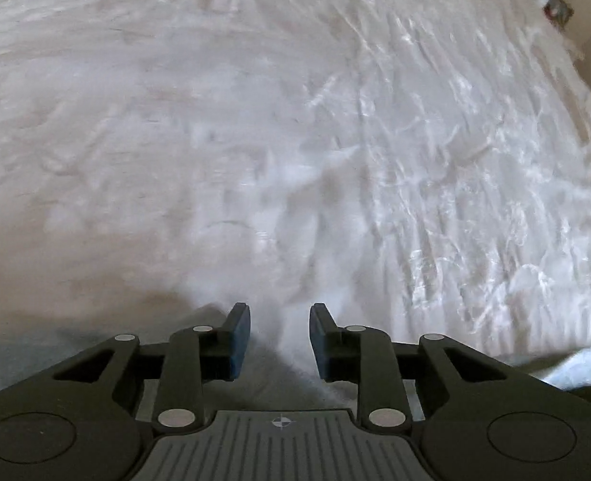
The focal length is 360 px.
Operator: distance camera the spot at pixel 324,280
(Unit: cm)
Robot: 25.5cm
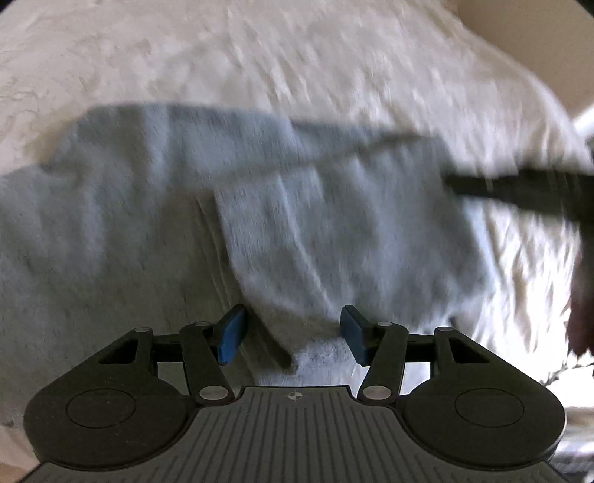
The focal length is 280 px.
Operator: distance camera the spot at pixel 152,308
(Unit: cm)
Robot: 14.3cm
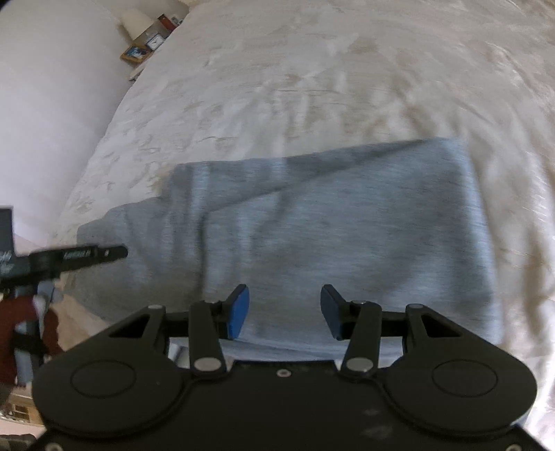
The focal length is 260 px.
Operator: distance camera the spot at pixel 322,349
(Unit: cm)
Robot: 18.4cm
